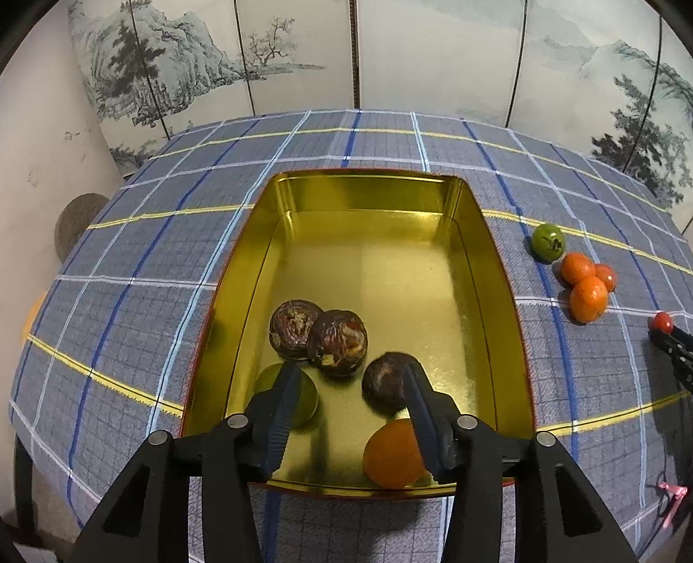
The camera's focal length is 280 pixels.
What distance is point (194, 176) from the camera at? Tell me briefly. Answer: Its depth is about 357 mm.
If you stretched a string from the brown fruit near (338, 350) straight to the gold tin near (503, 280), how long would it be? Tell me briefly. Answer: roughly 110 mm
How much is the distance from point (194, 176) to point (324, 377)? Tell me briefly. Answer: Roughly 367 mm in a straight line.
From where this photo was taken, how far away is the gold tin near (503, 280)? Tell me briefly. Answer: Maybe 154 mm.
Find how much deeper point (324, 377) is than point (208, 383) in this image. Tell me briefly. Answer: My estimate is 33 mm.
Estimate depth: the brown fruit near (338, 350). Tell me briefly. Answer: About 150 mm from the camera.
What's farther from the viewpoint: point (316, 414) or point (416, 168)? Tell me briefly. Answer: I think point (416, 168).
